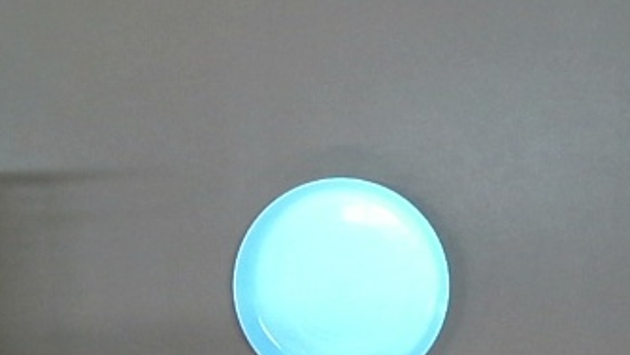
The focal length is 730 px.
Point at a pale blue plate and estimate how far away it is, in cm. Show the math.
Location: (340, 267)
Edges: (234, 286), (447, 286)
Span in the image = 447 − 234 = 213 px
Real span ≈ 18.4 cm
Depth = focal length × real span ÷ span in the image = 730 × 18.4 ÷ 213 = 63.1 cm
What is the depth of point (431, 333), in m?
0.630
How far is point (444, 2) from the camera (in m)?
0.618
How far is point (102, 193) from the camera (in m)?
0.638
